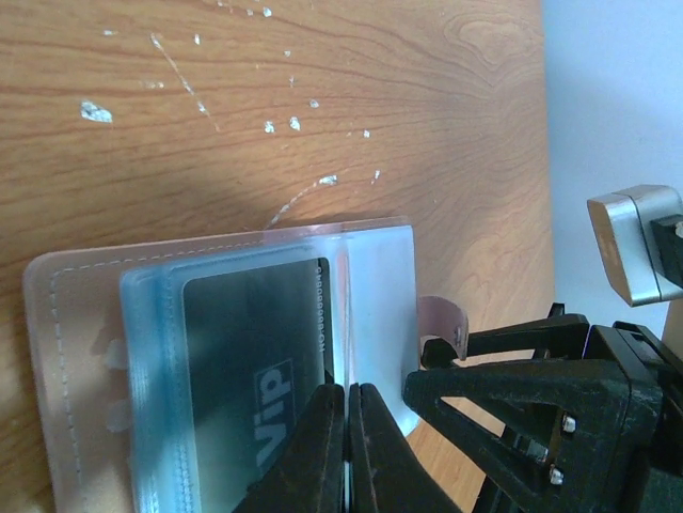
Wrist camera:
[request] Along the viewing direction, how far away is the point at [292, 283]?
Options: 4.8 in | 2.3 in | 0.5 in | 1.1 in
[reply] 4.8 in
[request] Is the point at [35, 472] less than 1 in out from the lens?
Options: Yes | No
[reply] No
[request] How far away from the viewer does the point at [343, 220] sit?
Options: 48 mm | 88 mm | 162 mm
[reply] 162 mm
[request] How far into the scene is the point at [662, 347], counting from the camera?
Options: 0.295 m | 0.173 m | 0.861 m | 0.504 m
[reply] 0.173 m
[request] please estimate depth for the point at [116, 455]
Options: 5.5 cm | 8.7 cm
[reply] 8.7 cm
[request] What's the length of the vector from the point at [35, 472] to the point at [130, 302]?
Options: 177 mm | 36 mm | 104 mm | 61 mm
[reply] 36 mm
